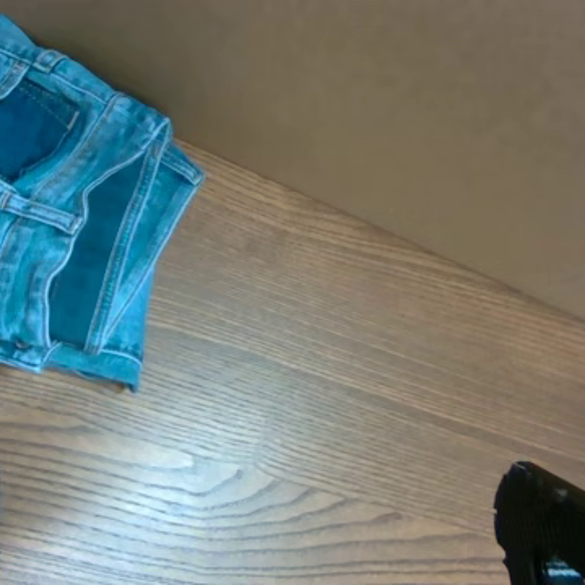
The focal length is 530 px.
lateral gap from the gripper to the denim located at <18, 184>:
Left 14.4 centimeters
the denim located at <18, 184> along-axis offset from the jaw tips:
25.3 centimeters
